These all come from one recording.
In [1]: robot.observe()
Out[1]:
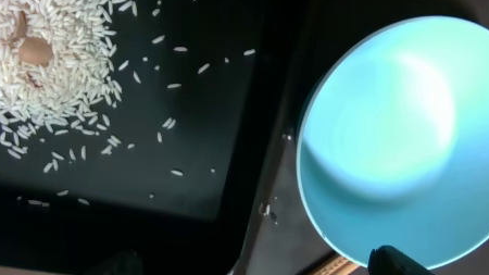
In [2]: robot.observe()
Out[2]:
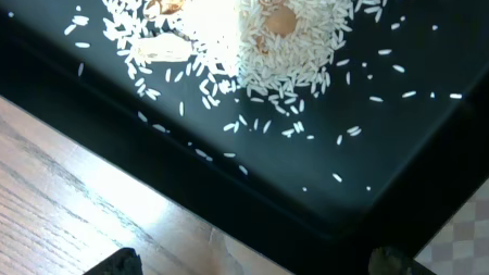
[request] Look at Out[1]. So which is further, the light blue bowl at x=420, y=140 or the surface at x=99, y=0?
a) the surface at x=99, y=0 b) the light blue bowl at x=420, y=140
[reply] b
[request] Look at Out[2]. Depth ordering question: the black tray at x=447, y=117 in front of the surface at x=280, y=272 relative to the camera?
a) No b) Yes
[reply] b
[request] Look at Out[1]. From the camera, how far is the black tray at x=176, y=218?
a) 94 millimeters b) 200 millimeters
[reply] b
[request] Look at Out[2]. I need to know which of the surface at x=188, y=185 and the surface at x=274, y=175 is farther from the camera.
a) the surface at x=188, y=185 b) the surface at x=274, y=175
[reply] b
